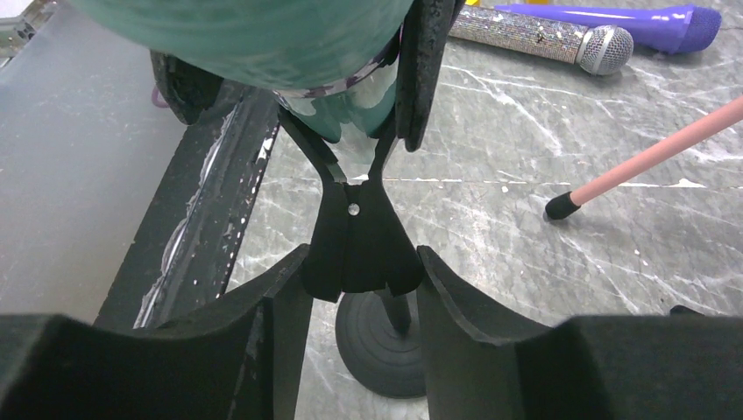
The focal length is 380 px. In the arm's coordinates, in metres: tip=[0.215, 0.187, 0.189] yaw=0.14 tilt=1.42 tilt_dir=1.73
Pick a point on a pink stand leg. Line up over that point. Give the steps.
Pink stand leg: at (716, 122)
Spot straight below the gripper: (363, 255)
Offset right in the image: about 0.215 m
Offset up in the image: about 0.112 m
Image right, in the arm's axes = (cos(yaw), sin(yaw)) = (cos(0.14), sin(0.14)) = (0.990, 0.140)
Image up, in the arm's axes = (-sin(yaw), cos(yaw)) = (-0.140, 0.990)
Move = offset right * image right + offset up * image up = 0.215 * (0.990, 0.140) + 0.112 * (-0.140, 0.990) = (0.197, 0.141) m
Goal = tip + move = (0.215, 0.187) + (0.197, 0.141) = (0.412, 0.328) m
Distance to move = sqrt(0.197^2 + 0.141^2) = 0.242 m
Lined up to begin with (within 0.02 m)? 0.242 >= 0.02, so no
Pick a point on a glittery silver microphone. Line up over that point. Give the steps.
Glittery silver microphone: at (594, 48)
Spot straight below the gripper: (363, 255)
Offset right in the image: about 0.214 m
Offset up in the image: about 0.289 m
Image right, in the arm's axes = (cos(yaw), sin(yaw)) = (cos(0.14), sin(0.14)) = (0.990, 0.140)
Image up, in the arm's axes = (-sin(yaw), cos(yaw)) = (-0.140, 0.990)
Move = offset right * image right + offset up * image up = 0.214 * (0.990, 0.140) + 0.289 * (-0.140, 0.990) = (0.171, 0.316) m
Goal = tip + move = (0.215, 0.187) + (0.171, 0.316) = (0.386, 0.503) m
Distance to move = sqrt(0.171^2 + 0.316^2) = 0.359 m
Lined up to begin with (within 0.02 m)? 0.359 >= 0.02, so no
